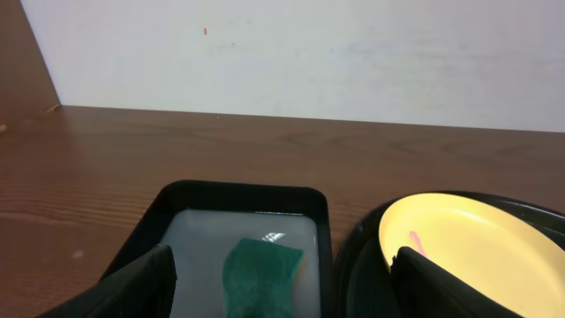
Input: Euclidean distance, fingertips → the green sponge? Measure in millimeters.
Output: Around 170 mm to the green sponge.
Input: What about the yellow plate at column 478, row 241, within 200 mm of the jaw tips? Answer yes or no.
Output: No.
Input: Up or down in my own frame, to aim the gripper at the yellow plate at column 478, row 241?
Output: You'd move down.
